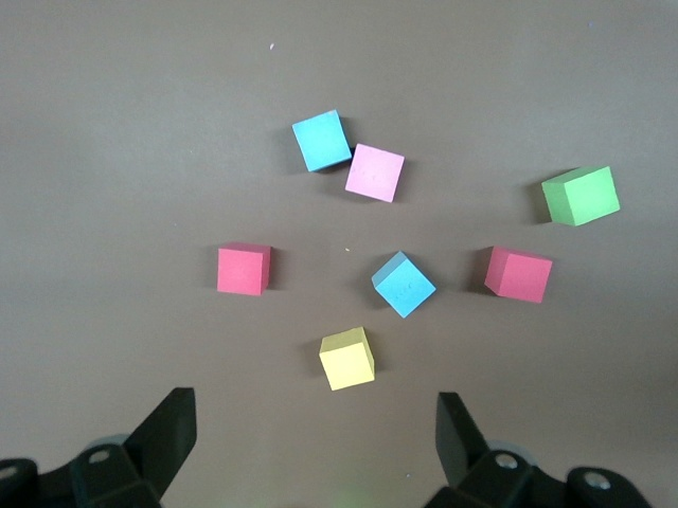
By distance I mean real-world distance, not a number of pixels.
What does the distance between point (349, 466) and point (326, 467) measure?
3.7 cm

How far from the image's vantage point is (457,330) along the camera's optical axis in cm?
62.3

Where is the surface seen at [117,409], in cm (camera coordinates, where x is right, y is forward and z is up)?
(-36.1, 65.3, -24.2)

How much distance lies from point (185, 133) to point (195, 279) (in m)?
0.210

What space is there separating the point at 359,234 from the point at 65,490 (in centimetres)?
51.4

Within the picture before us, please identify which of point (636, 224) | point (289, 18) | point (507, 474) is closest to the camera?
point (507, 474)

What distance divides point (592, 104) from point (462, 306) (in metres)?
0.333

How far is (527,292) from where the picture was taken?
54.8 cm

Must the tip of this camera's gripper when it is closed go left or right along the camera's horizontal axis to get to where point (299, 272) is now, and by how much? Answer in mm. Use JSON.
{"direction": "left", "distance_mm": 53}

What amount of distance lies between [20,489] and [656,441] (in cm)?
83.8

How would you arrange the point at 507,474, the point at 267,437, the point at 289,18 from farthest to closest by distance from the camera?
the point at 267,437, the point at 289,18, the point at 507,474

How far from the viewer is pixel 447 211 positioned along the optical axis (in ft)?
1.932

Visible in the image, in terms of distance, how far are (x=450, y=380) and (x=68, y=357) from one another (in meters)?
0.599

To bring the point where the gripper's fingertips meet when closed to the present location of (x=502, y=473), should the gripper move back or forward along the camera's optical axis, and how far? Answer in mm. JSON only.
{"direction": "back", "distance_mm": 64}

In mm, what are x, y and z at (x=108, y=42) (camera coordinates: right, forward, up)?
(-315, 547, 291)

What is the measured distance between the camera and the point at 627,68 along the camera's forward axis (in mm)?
549

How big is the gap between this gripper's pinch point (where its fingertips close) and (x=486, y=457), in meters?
0.075

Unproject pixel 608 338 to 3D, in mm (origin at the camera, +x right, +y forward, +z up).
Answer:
(406, 621, -122)

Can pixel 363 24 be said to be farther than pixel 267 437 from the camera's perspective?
No

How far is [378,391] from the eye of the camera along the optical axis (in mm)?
643

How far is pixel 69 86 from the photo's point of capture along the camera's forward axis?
55.8 cm

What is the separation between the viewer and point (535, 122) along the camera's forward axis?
22.20 inches

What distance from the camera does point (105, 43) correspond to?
21.56 inches

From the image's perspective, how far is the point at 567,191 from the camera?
1.713 feet

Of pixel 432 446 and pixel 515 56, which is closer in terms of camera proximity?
pixel 515 56

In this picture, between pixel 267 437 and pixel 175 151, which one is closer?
pixel 175 151

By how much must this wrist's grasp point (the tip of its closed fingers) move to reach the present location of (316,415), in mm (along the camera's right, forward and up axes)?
(-31, 488, -188)
